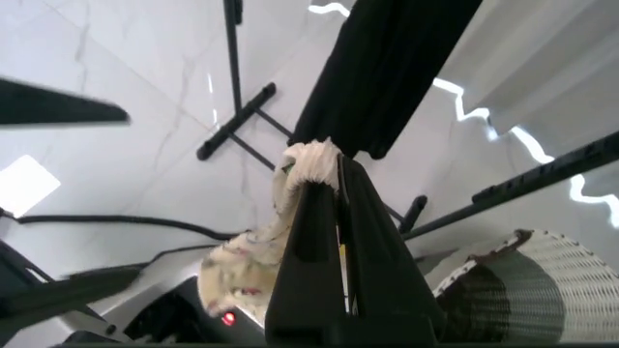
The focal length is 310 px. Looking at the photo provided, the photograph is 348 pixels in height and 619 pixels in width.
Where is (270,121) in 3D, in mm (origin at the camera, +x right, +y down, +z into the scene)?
(-137, -195, 1177)

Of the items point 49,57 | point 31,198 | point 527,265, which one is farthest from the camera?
point 49,57

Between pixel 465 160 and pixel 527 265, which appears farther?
pixel 465 160

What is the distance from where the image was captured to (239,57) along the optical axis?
1.263 meters

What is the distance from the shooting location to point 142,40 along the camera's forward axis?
3.978ft

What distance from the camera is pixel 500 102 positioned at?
1.236 m

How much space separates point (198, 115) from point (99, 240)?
0.519m

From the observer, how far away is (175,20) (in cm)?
127.3

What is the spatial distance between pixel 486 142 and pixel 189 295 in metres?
1.237

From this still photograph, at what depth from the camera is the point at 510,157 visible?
1286mm

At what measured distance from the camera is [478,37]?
1143 millimetres

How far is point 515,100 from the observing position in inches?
46.87

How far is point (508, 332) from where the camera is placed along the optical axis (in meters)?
0.880

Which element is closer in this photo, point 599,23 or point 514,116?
point 599,23

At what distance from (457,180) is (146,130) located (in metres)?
1.170

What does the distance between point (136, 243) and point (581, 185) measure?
1675mm

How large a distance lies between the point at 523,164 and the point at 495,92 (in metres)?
0.333

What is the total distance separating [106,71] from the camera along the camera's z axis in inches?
44.96

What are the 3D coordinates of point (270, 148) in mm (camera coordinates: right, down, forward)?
(-133, -91, 1145)

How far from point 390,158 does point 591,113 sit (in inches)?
27.28

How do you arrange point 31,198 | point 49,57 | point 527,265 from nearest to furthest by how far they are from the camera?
1. point 527,265
2. point 31,198
3. point 49,57

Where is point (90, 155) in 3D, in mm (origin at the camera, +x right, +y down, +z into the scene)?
(-717, -60, 1030)
